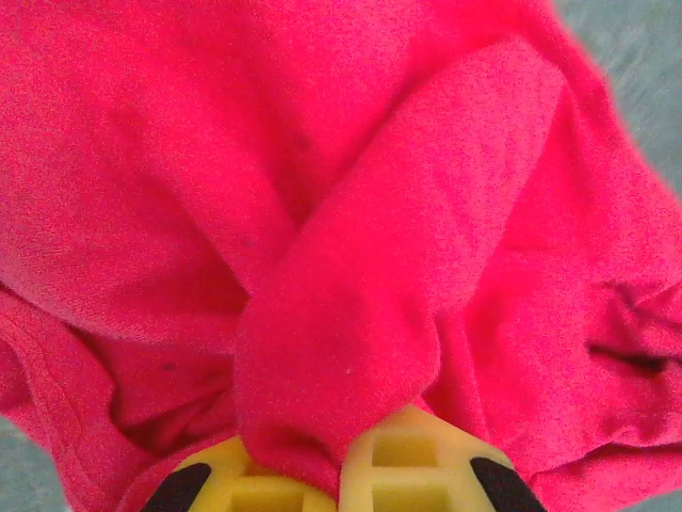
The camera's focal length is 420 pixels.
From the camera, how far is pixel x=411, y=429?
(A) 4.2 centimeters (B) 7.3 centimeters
B
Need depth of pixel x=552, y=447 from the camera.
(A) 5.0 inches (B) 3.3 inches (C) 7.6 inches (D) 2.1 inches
C
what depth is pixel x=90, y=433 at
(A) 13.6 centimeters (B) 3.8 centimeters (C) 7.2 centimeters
A
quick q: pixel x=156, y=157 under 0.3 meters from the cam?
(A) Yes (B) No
A
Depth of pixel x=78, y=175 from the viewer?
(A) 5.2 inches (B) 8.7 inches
A
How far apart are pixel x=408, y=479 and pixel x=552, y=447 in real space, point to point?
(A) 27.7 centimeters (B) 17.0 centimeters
B
